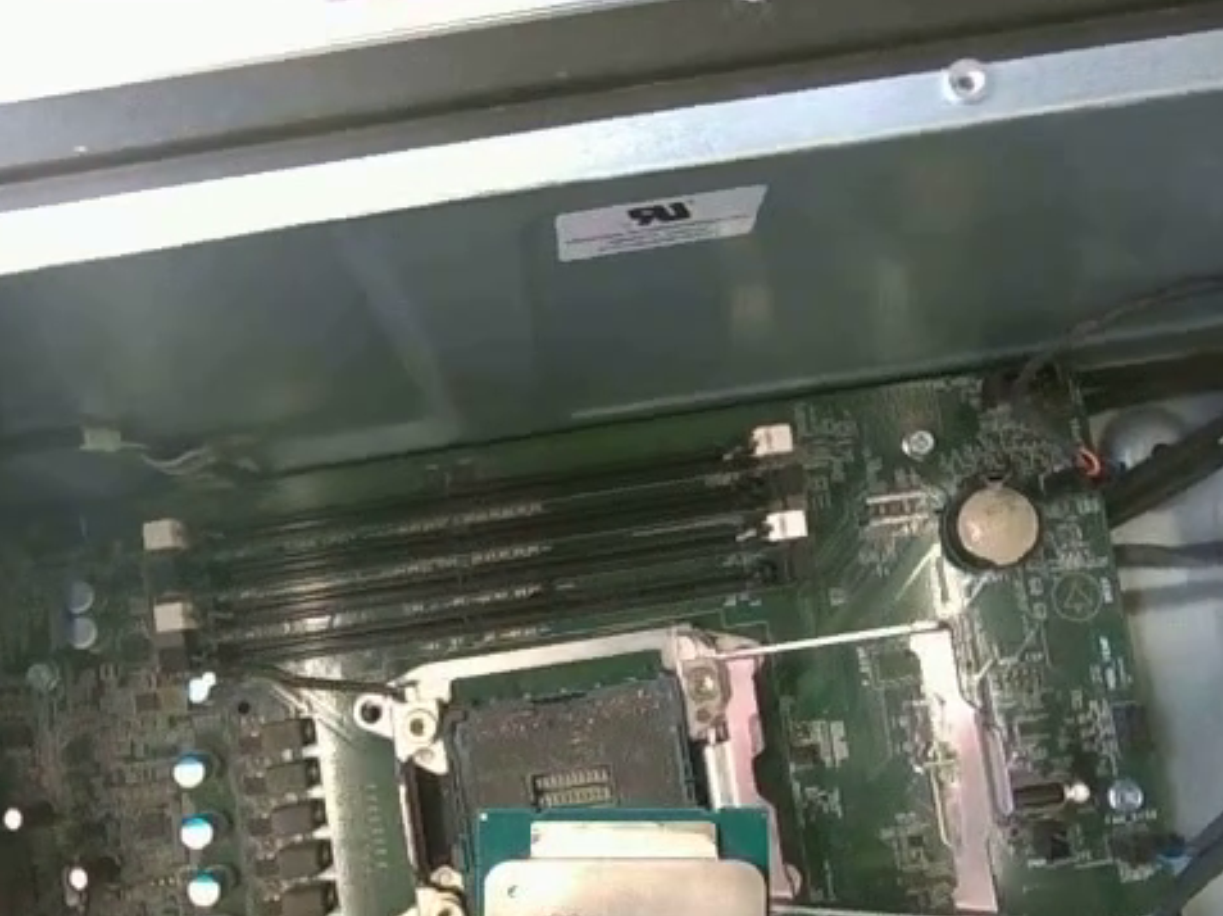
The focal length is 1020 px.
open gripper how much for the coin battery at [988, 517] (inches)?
1.0 in

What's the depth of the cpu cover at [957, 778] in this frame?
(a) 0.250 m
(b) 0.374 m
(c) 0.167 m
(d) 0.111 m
(a)

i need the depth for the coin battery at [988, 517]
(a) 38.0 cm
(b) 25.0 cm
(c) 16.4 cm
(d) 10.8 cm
(b)

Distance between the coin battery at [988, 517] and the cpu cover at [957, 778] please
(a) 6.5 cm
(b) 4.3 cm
(a)

